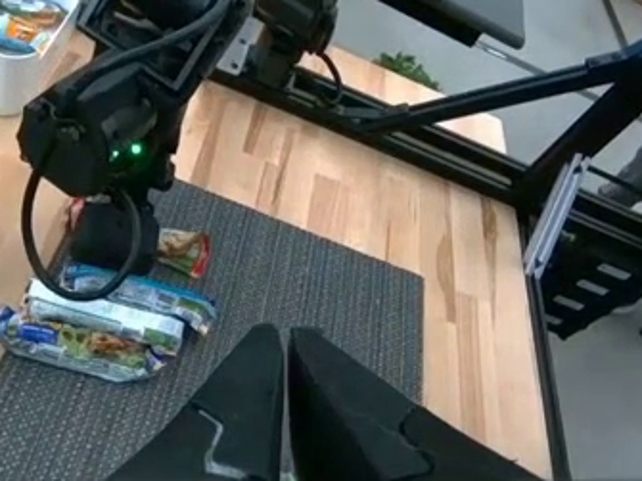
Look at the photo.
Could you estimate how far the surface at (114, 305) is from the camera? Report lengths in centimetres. 47.2 cm
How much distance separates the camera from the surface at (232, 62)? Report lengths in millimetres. 724 mm
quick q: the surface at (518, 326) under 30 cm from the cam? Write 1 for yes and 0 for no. 0
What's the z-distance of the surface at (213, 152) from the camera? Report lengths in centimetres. 65.9 cm
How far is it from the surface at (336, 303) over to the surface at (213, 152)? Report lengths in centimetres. 20.8 cm
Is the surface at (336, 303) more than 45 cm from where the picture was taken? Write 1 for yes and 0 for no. 1
